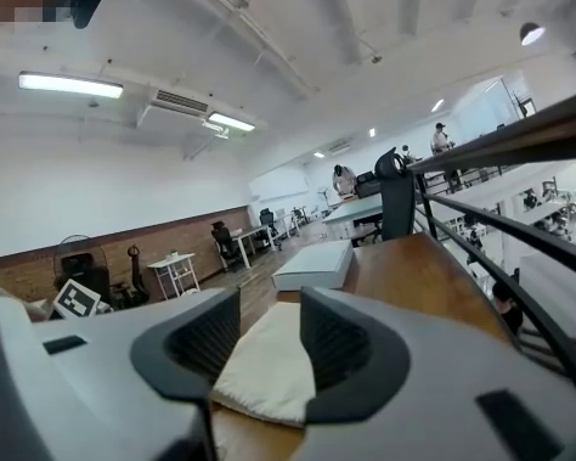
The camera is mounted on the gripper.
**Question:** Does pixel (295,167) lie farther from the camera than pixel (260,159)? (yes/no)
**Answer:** yes

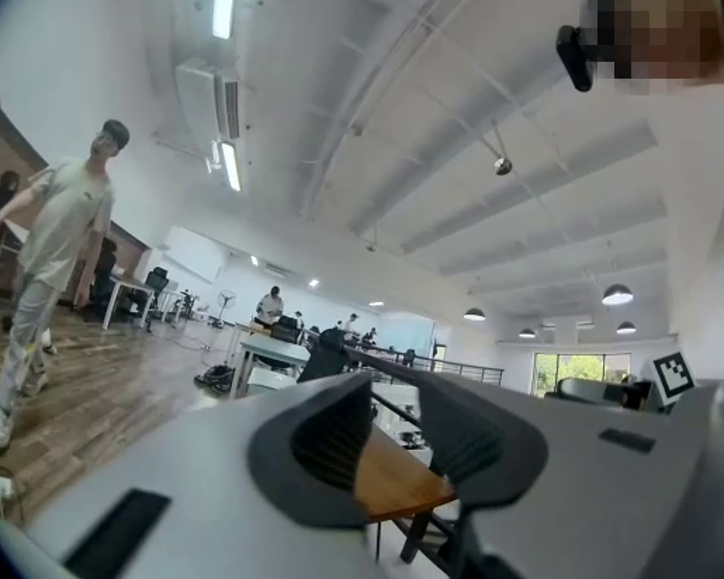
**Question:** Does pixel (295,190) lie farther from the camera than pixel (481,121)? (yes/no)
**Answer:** yes

